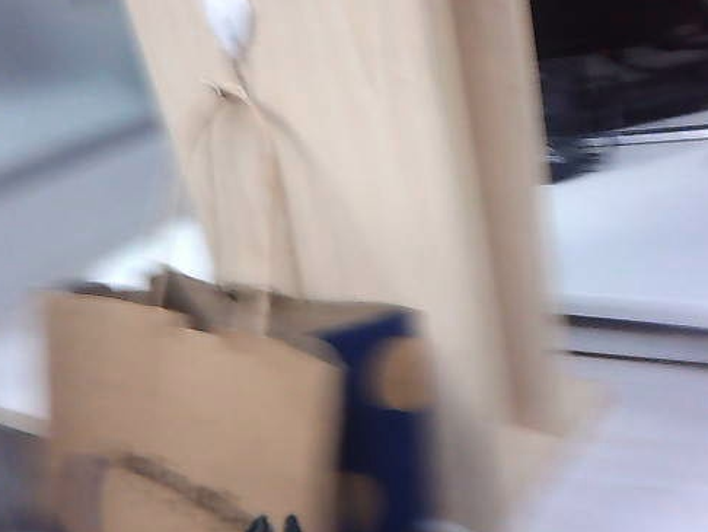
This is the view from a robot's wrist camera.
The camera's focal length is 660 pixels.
Q: What is the range offset of the spot at (699, 286) behind the spot at (445, 493) (inches)?
A: about 2.3 inches
Q: The spot at (295, 193) and the spot at (270, 419): which of them is farther from the lens?
A: the spot at (295, 193)
Q: Estimate the distance between the camera and the paper bag at (193, 459). Use inches.
A: about 11.9 inches
Q: What's the distance between the paper bag at (193, 459) and the spot at (445, 493) (inches)?
A: about 5.0 inches
